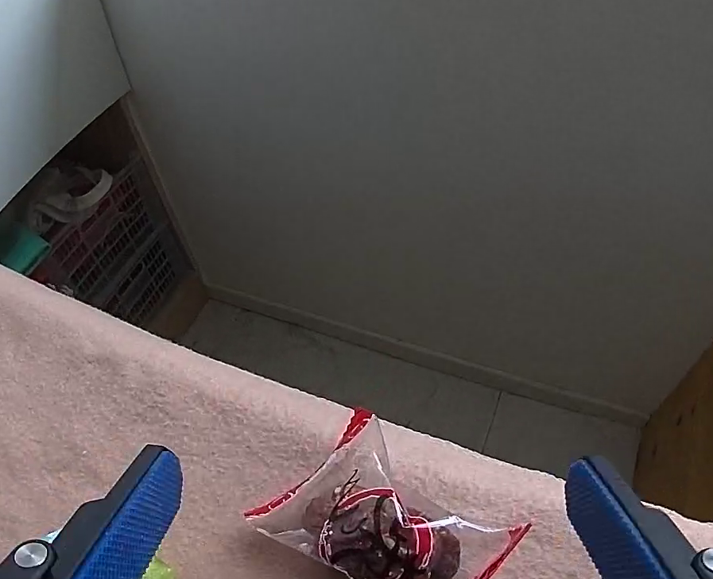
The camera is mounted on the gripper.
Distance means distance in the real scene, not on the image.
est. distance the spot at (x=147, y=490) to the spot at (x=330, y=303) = 32.9 in
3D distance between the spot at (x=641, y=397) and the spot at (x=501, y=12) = 26.5 in
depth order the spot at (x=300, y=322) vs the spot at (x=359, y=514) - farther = the spot at (x=300, y=322)
